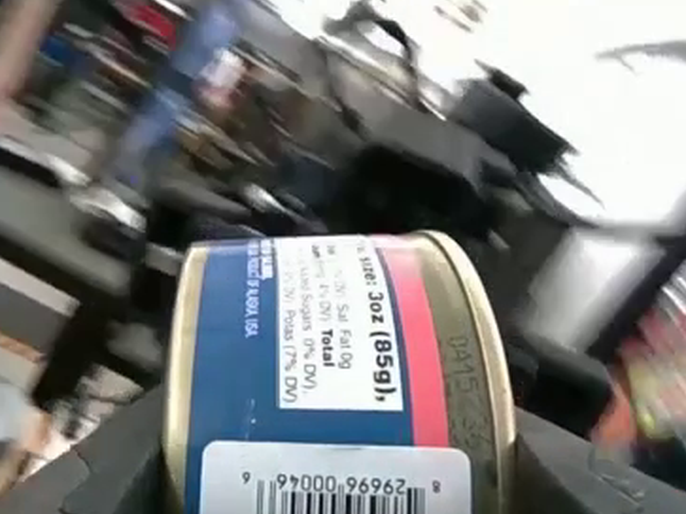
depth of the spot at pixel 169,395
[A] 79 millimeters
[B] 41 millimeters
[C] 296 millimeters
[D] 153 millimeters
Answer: [A]
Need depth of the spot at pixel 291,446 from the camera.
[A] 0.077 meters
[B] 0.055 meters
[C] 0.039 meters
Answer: [A]
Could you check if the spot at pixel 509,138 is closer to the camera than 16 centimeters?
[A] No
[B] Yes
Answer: [A]
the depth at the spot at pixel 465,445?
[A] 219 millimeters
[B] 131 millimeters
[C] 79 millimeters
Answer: [C]
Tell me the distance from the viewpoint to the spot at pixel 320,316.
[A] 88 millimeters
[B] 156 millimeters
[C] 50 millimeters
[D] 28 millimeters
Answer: [A]
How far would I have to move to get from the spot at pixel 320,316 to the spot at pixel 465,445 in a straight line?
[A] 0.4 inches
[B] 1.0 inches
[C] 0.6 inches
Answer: [B]
